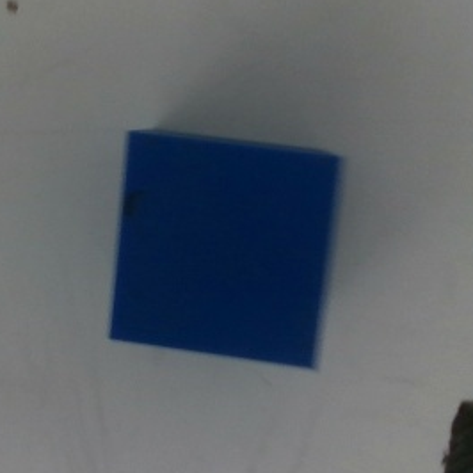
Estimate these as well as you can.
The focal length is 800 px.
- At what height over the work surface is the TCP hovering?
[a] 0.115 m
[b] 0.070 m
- a
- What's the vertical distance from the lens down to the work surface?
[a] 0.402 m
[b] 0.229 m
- b
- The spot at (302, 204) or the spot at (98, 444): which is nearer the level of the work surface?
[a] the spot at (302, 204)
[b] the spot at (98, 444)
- b
